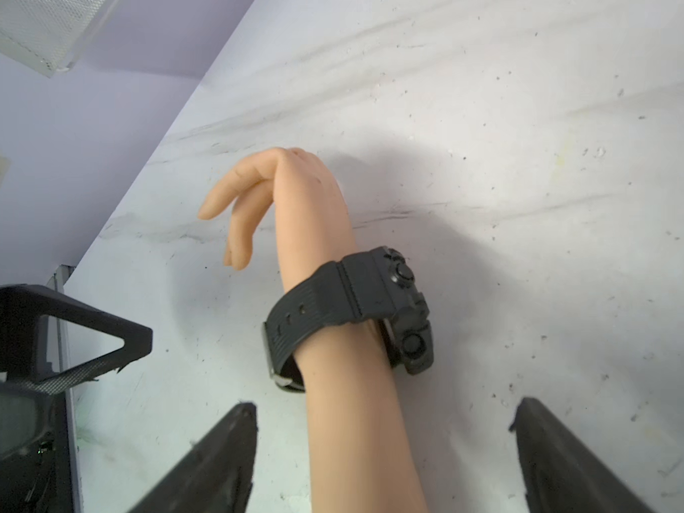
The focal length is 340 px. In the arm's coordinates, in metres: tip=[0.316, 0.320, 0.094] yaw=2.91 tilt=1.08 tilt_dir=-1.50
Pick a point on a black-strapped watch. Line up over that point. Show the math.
Black-strapped watch: pixel (363, 288)
Where the gripper would land: (465, 427)
Error right in the image ~ -0.018 m
Error up in the image ~ 0.045 m
Image right, in the arm's axes = (cos(yaw), sin(yaw)) = (cos(2.91), sin(2.91)) = (-0.973, 0.230)
Image up, in the arm's axes = (-sin(yaw), cos(yaw)) = (-0.230, -0.973)
Move = error right * image right + error up * image up = -0.018 * (-0.973, 0.230) + 0.045 * (-0.230, -0.973) = (0.007, -0.048) m
New position = tip + move = (0.316, 0.320) + (0.007, -0.048) = (0.323, 0.272) m
Distance to move = sqrt(0.007**2 + (-0.048)**2) = 0.049 m
Lined up before moving (within 0.02 m)? 0.049 >= 0.02, so no
